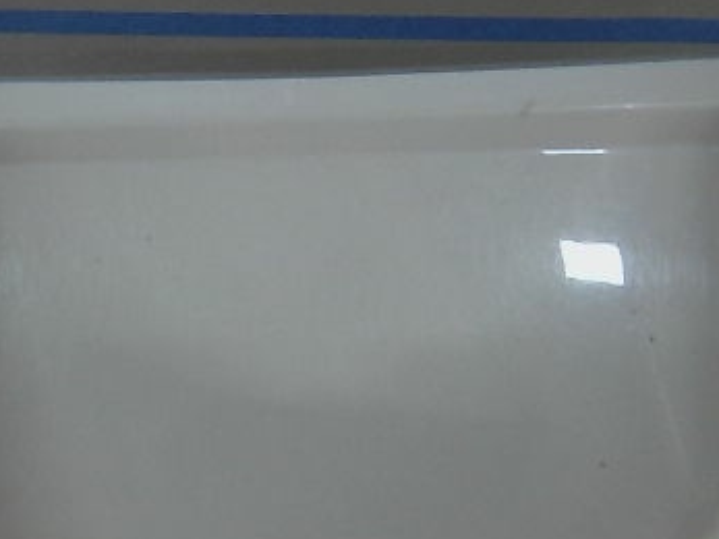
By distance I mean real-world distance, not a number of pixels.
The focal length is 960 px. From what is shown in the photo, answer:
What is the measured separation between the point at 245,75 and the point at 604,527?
0.563 ft

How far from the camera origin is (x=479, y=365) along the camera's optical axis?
9.64 inches

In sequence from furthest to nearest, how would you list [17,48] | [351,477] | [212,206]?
[17,48]
[212,206]
[351,477]

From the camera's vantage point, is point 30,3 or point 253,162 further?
point 30,3

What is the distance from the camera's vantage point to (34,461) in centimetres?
23.0

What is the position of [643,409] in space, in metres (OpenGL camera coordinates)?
(0.070, -0.035, -0.244)

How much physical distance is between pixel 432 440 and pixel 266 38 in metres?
0.150

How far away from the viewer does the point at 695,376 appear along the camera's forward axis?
24.7 cm

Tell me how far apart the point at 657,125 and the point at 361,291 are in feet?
0.313

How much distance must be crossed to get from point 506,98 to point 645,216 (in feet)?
0.160

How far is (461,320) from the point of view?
0.818 feet

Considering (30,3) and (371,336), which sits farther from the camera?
(30,3)

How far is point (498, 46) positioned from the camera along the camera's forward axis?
318mm

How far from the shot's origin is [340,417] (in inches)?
9.32

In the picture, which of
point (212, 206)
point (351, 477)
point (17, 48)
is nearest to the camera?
point (351, 477)

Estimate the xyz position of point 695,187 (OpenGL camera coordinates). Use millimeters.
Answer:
(91, 22, -270)

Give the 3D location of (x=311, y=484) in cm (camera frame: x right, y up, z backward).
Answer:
(-1.1, -5.1, -23.0)

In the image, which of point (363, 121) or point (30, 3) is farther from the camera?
point (30, 3)

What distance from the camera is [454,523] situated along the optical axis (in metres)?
0.228

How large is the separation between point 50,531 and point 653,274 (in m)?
0.166

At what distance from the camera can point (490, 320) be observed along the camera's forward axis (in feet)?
0.820

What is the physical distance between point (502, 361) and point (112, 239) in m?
0.107

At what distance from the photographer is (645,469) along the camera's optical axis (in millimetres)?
238
